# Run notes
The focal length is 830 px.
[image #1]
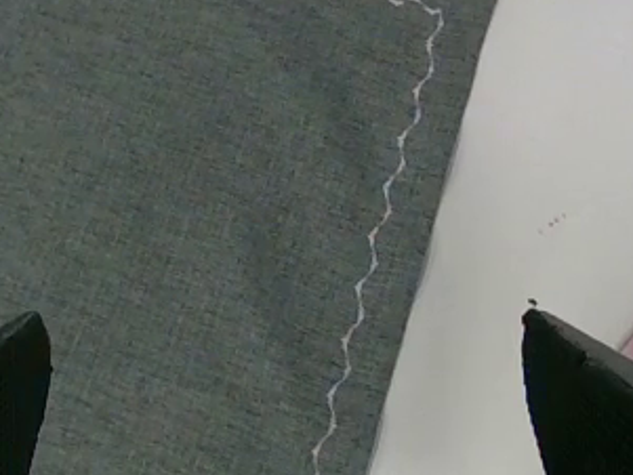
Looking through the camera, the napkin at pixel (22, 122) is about 35.0 cm away.
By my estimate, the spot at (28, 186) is 34.4 cm from the camera.
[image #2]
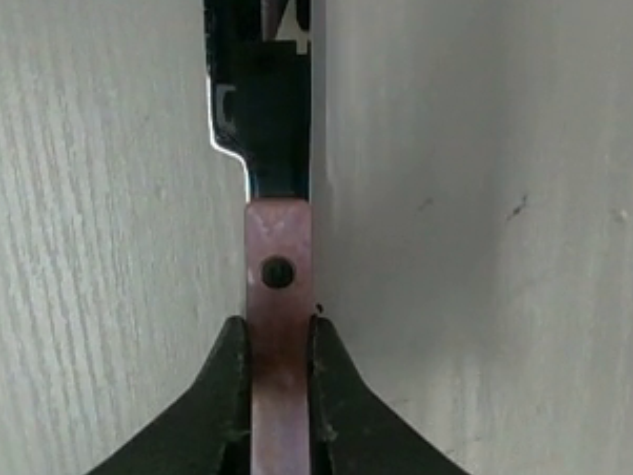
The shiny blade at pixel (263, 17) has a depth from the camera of 12.9 cm.
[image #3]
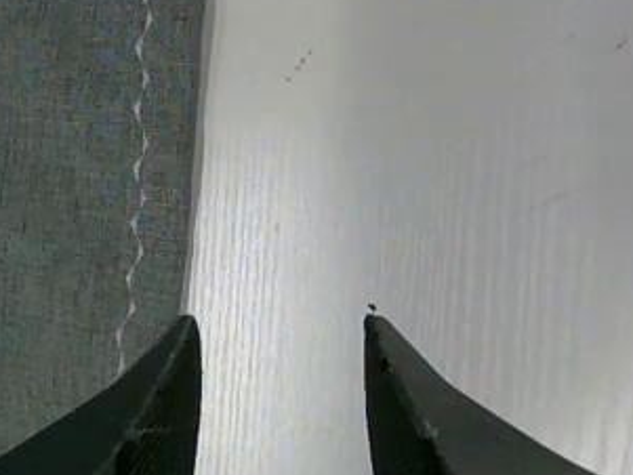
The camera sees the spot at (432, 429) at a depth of 9.7 cm.
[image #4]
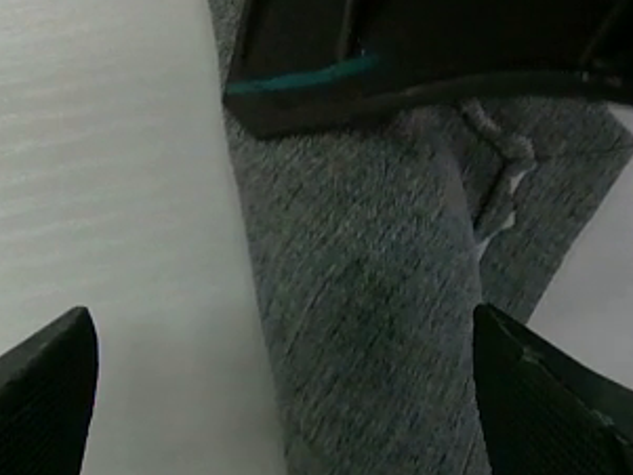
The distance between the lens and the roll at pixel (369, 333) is 16.0 cm.
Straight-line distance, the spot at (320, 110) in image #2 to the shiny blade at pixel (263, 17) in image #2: 1.8 cm.
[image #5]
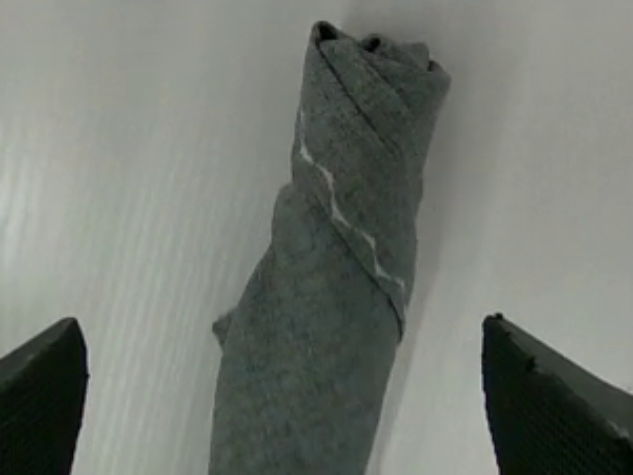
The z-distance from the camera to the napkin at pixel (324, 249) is 24.8 cm.
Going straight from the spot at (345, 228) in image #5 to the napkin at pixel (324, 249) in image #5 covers 0.9 cm.
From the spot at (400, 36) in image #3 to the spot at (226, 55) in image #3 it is 6.4 cm.
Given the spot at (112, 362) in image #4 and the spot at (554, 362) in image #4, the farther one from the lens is the spot at (112, 362) in image #4.
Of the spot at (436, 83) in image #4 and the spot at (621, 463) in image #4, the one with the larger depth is the spot at (436, 83) in image #4.
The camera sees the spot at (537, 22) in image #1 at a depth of 36.0 cm.
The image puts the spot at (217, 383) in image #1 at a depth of 32.9 cm.
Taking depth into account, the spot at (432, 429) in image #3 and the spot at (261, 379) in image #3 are 21.8 cm apart.
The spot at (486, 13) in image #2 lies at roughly 13.1 cm from the camera.
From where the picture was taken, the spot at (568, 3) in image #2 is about 13.0 cm away.
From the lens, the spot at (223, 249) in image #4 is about 18.3 cm away.
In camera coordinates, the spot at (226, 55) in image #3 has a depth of 29.7 cm.
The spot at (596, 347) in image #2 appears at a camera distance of 14.9 cm.
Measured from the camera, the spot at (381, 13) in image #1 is 35.9 cm away.
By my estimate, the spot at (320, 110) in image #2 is 13.7 cm from the camera.
